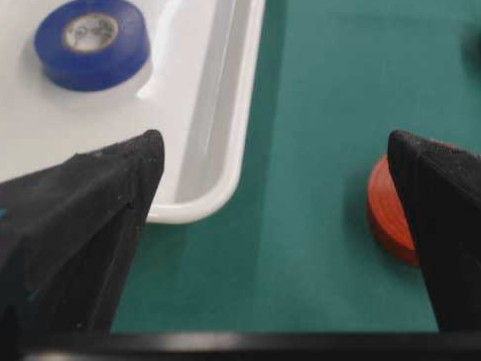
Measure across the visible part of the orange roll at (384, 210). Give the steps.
Actual span ≈ 5.1 cm
Opposite edges: (372, 171), (399, 259)
Span in pixels = √((399 - 372)² + (259 - 171)²) = 92 px
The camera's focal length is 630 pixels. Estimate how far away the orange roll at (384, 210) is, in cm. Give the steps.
Distance = focal length · actual span / span in pixels = 630 · 5.1 / 92 = 34.9 cm
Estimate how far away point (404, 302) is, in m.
0.334
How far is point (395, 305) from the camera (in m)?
0.333
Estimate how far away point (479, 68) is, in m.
0.435
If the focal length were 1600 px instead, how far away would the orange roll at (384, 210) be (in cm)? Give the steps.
Distance = focal length · actual span / span in pixels = 1600 · 5.1 / 92 = 88.7 cm
